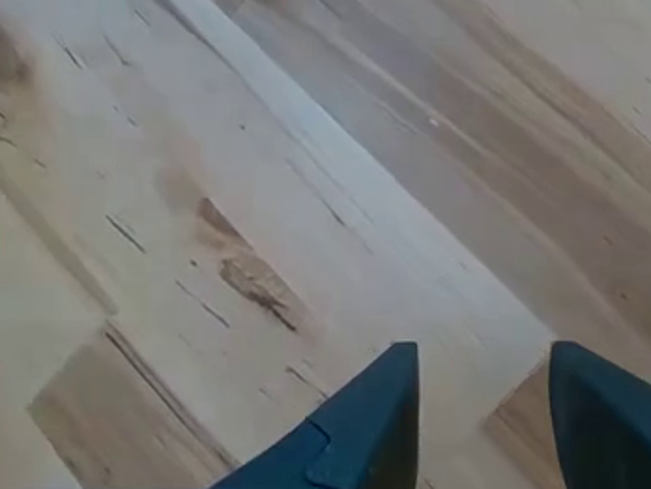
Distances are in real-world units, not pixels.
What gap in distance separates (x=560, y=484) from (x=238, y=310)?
0.339ft

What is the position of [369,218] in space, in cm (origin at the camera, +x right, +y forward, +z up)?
(1.3, 17.7, 0.7)

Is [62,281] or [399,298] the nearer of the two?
[399,298]

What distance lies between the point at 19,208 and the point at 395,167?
0.424 feet

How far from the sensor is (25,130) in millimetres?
227

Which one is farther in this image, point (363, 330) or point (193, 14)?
point (193, 14)

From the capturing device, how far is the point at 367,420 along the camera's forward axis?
0.07 meters

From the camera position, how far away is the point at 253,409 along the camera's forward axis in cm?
18.1

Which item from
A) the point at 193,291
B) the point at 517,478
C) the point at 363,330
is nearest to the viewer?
the point at 517,478

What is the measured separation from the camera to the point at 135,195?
0.21 m

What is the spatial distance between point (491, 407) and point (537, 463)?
0.74 inches

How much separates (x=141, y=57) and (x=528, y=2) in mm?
126

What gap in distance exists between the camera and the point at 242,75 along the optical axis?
0.20 meters

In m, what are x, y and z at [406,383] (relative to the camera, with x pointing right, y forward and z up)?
(0.012, 0.086, -0.020)

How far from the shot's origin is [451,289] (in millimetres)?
165

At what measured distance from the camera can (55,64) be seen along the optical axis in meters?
0.23

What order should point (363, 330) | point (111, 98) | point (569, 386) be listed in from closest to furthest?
1. point (569, 386)
2. point (363, 330)
3. point (111, 98)

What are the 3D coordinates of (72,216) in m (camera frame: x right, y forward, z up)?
(-0.080, 0.215, 0.009)

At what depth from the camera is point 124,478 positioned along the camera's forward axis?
19.3cm

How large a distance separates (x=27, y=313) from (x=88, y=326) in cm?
2.4

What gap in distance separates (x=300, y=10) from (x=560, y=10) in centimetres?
8.0

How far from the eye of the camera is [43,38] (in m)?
0.23

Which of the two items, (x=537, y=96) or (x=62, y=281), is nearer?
(x=537, y=96)
